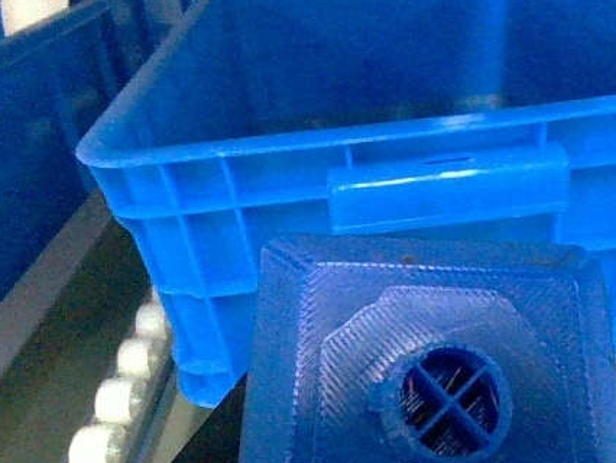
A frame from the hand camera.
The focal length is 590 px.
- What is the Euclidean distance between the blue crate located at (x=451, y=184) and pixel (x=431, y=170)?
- 10 mm
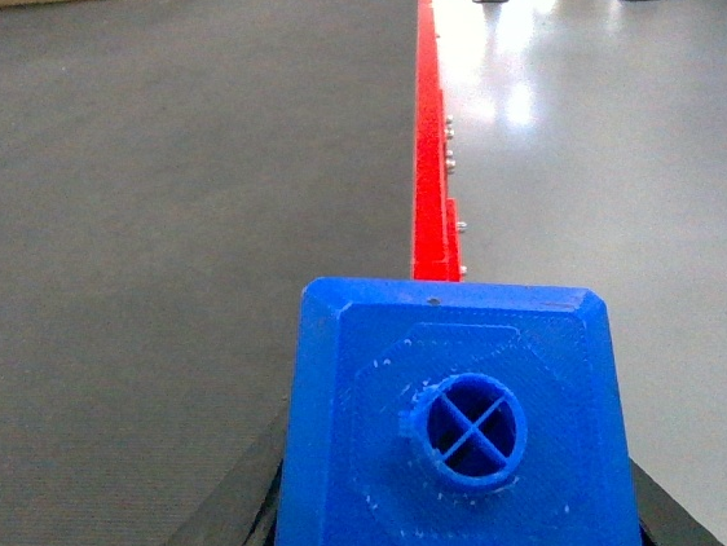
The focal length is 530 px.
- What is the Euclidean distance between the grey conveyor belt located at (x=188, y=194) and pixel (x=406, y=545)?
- 571 mm
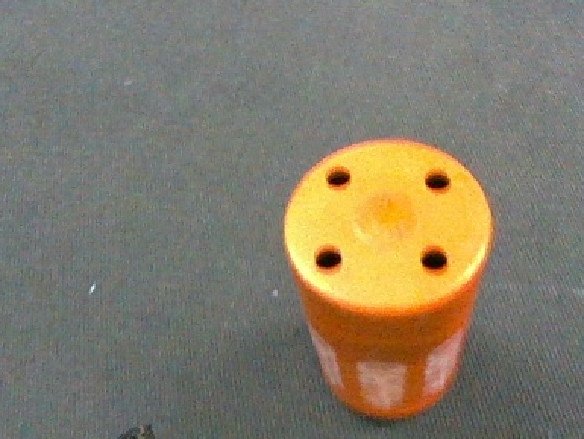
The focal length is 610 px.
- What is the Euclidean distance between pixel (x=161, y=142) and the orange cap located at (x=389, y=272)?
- 160 mm
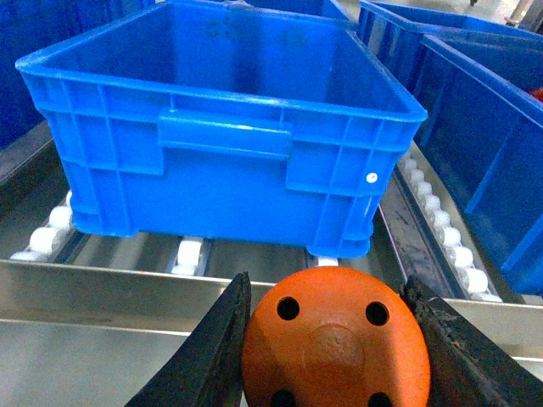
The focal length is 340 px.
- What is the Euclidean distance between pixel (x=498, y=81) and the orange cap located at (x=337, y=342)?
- 464 mm
